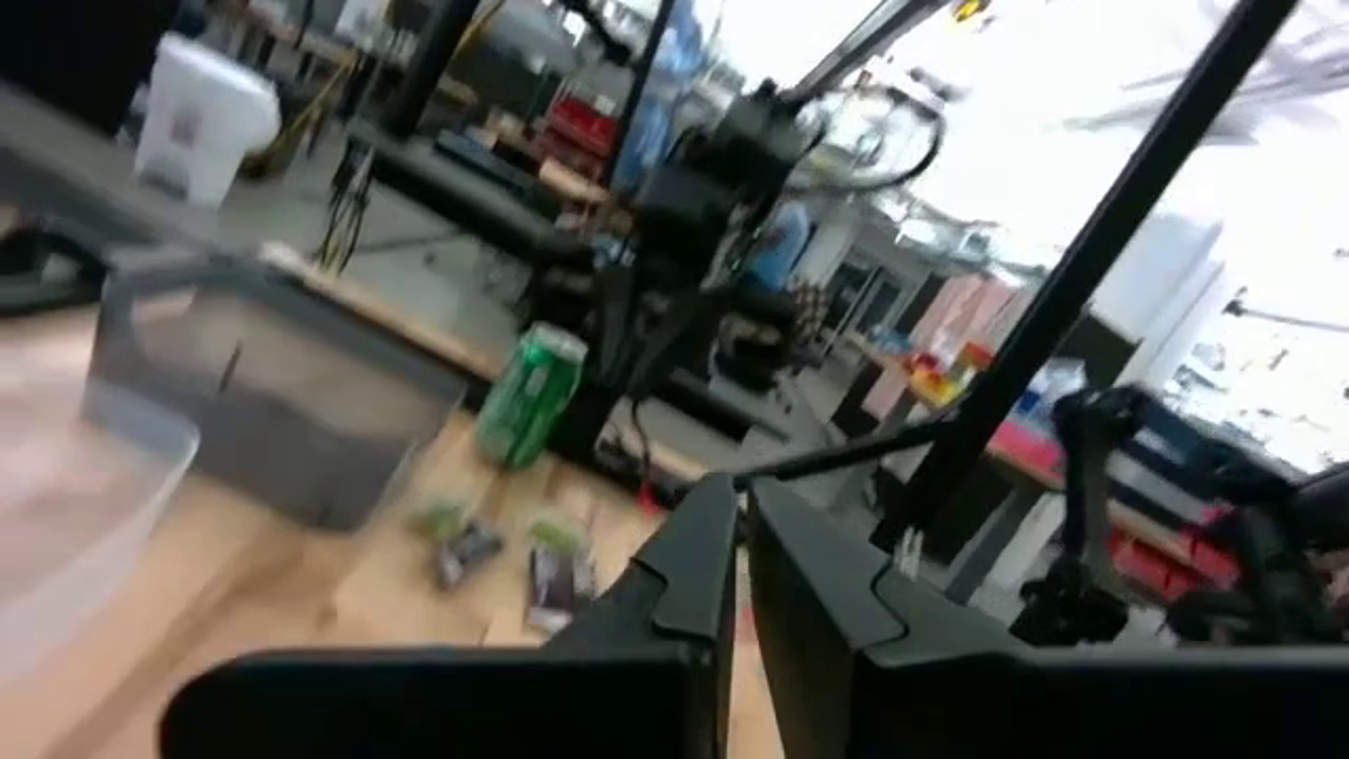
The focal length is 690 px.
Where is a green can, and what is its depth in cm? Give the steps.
Location: (532, 393)
Edge pixels: (498, 379), (560, 412)
Apparent span = √((560 - 498)² + (412 - 379)²) = 70 px
Physical span ≈ 6.0 cm
Distance = focal length · physical span / apparent span = 690 · 6.0 / 70 = 59.1 cm
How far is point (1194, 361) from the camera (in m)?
3.89
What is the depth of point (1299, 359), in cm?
371.2
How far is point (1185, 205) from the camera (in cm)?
386.9
